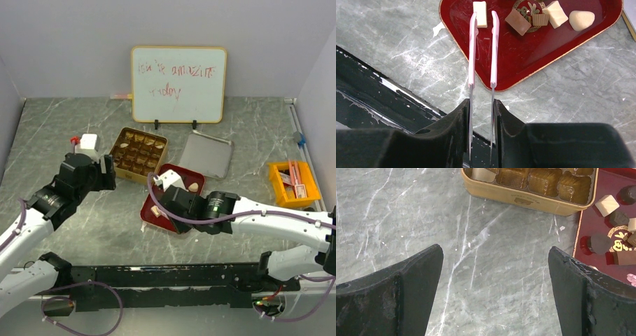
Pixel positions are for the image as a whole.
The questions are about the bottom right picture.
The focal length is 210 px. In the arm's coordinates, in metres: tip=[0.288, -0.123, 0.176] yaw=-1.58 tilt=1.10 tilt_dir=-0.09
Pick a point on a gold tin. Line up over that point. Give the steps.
Gold tin: pixel (512, 196)
Going straight down, the gripper lands at: (480, 258)
Gap right in the image ≈ 0.037 m
Gap up in the image ≈ 0.084 m
Image right, in the arm's axes = (cos(yaw), sin(yaw)) = (cos(-1.58), sin(-1.58)) = (-0.009, -1.000)
Image up, in the arm's axes = (-sin(yaw), cos(yaw)) = (1.000, -0.009)
Move = gap right * image right + gap up * image up = 0.037 * (-0.009, -1.000) + 0.084 * (1.000, -0.009) = (0.084, -0.038) m
Target = tip + move = (0.288, -0.123) + (0.084, -0.038) = (0.372, -0.161) m
Distance to move = sqrt(0.084^2 + (-0.038)^2) = 0.092 m
Lined up before the move (within 0.02 m)? 0.092 >= 0.02, so no
